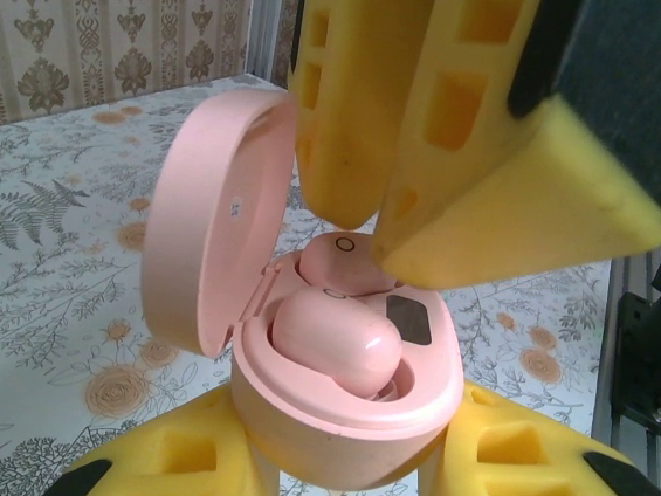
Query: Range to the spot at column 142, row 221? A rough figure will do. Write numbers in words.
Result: forty-six centimetres
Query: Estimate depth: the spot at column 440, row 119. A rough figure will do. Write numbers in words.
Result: six centimetres
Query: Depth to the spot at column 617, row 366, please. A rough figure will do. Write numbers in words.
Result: forty-four centimetres
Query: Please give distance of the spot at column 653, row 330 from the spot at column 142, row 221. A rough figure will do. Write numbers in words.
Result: fifty-two centimetres
